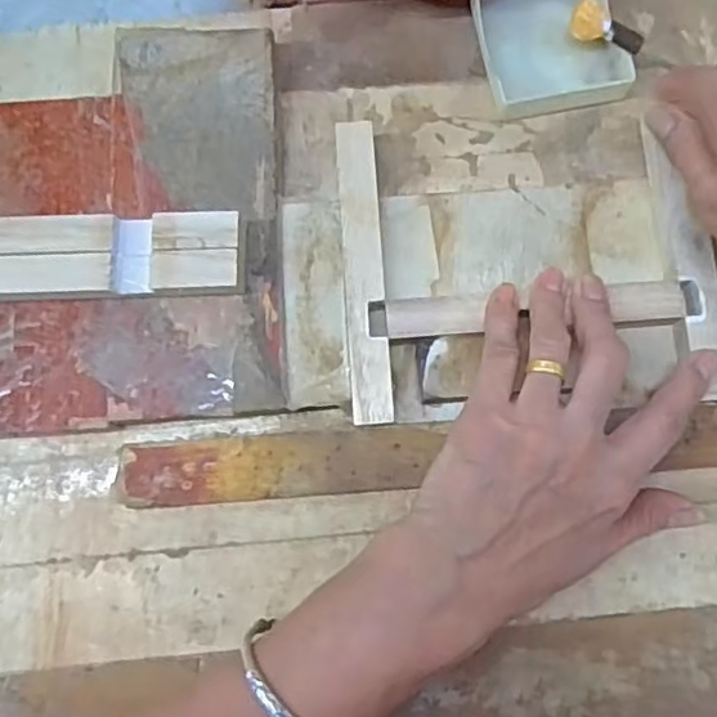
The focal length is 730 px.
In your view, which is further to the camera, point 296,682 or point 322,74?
point 322,74

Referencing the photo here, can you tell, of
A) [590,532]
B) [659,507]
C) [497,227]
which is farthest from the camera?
[497,227]

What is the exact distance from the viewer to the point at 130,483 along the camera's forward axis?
1.106ft

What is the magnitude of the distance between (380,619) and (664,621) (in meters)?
0.16

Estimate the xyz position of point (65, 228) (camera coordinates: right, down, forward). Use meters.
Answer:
(-0.133, -0.060, 0.335)

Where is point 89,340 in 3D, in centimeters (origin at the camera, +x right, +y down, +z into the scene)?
(-12.6, -0.9, 34.9)

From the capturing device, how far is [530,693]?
0.35 m

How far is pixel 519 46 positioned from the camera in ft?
1.25

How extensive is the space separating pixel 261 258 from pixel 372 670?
0.616 feet

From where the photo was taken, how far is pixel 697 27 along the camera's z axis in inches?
14.96

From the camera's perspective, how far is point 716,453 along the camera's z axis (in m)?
0.33

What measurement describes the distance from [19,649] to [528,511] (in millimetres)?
237

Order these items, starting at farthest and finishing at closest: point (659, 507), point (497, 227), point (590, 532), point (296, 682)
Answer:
point (497, 227) > point (659, 507) > point (590, 532) > point (296, 682)

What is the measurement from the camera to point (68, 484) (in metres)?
0.36

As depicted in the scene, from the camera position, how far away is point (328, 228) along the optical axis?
0.35 m

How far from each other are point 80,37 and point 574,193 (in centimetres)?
28.2

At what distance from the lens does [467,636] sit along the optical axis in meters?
0.28

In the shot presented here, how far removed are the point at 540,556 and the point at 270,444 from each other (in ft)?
0.42

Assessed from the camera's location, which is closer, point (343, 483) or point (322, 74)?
point (343, 483)

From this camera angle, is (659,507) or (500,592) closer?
(500,592)

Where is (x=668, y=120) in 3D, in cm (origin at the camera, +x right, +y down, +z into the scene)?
(14.2, -10.9, 32.1)

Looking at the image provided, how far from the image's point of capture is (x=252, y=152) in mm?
359

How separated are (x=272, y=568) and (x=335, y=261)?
0.482ft
